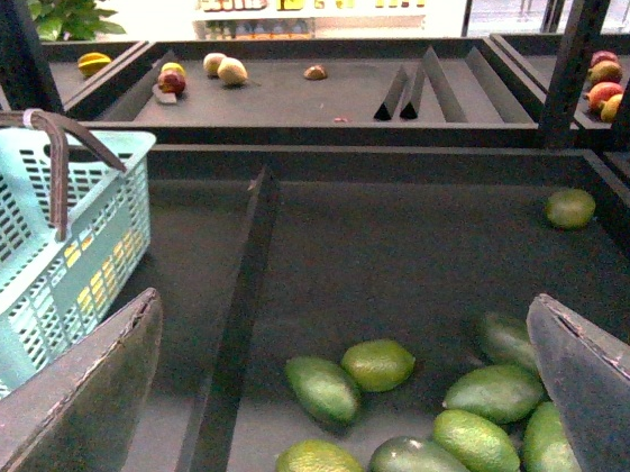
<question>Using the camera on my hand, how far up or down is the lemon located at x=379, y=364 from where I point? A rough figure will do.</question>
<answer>down 34 cm</answer>
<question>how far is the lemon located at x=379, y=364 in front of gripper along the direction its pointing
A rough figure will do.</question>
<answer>28 cm</answer>
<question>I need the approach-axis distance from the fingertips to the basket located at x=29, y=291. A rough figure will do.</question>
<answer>25 cm</answer>
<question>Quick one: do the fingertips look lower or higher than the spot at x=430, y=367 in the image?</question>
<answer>higher</answer>
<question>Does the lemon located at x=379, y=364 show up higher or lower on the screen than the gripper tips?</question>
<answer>lower</answer>
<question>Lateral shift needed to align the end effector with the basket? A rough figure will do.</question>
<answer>left 28 cm</answer>
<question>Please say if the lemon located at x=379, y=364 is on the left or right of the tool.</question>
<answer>right</answer>
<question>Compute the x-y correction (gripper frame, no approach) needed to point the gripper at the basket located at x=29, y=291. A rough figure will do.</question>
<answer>left 28 cm / down 21 cm</answer>
